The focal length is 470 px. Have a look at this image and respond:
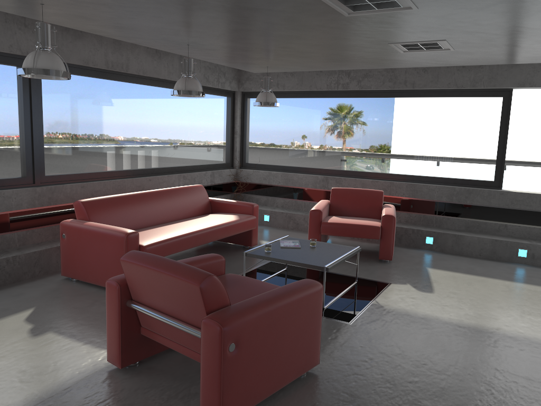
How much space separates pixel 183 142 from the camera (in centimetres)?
796

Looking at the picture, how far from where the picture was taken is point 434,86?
286 inches

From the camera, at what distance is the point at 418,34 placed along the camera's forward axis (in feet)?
14.1

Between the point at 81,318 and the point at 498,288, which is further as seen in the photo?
the point at 498,288

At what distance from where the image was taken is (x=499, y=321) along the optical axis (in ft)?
14.7

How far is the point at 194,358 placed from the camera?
3.00 meters

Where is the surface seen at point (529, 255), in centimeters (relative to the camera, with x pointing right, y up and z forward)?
(361, -73, 654)

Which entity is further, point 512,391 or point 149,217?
point 149,217

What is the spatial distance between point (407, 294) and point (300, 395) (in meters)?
2.43

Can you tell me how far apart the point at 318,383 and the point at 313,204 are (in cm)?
542

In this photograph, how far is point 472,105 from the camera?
7201mm

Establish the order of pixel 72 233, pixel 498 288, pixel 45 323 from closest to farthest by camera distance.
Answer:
pixel 45 323 → pixel 72 233 → pixel 498 288

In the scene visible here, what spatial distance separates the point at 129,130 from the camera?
271 inches

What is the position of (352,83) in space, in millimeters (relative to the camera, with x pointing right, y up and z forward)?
(1383, 2015, 7888)

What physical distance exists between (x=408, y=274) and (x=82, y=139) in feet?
15.0

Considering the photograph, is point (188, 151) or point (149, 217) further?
point (188, 151)

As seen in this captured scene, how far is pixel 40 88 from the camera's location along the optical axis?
554 centimetres

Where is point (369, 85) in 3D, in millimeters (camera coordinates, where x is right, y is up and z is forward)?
(1631, 1937, 7753)

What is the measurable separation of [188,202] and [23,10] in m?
3.30

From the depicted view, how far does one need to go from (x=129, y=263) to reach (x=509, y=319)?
3617mm

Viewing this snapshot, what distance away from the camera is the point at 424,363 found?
3576mm

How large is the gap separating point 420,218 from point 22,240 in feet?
18.8

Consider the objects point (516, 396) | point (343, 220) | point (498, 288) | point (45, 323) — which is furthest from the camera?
point (343, 220)
